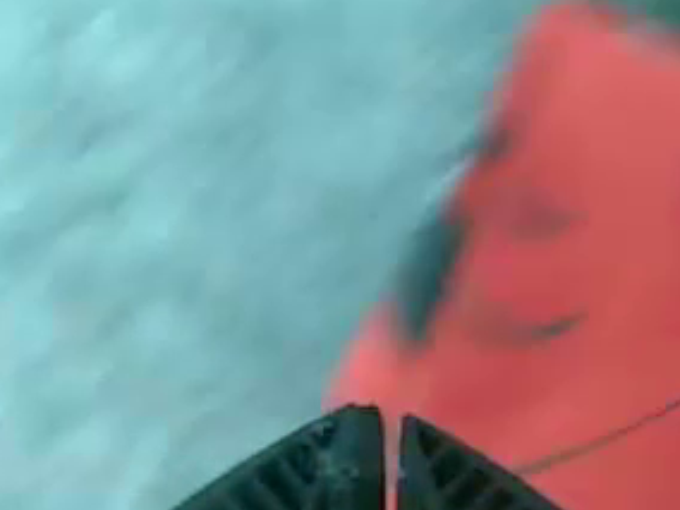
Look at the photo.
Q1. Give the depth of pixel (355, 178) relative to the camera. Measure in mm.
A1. The range from the camera to pixel (355, 178) is 189 millimeters.

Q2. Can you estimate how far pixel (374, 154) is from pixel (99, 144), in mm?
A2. Measured point to point, pixel (99, 144) and pixel (374, 154) are 46 millimeters apart.

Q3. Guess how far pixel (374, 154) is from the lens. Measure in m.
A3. Pixel (374, 154) lies at roughly 0.189 meters from the camera.

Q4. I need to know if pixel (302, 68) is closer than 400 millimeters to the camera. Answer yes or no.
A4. yes

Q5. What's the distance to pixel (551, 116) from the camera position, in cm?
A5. Pixel (551, 116) lies at roughly 18.4 centimeters from the camera.

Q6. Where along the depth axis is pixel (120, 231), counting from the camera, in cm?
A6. The range from the camera to pixel (120, 231) is 19.1 centimeters.

